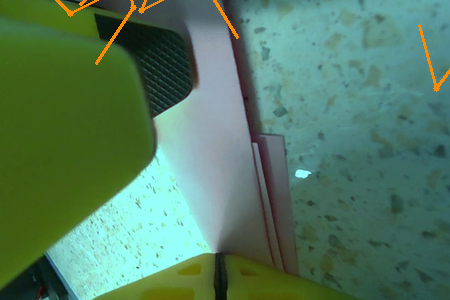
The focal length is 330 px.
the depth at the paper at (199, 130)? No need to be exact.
Maybe 3 inches.
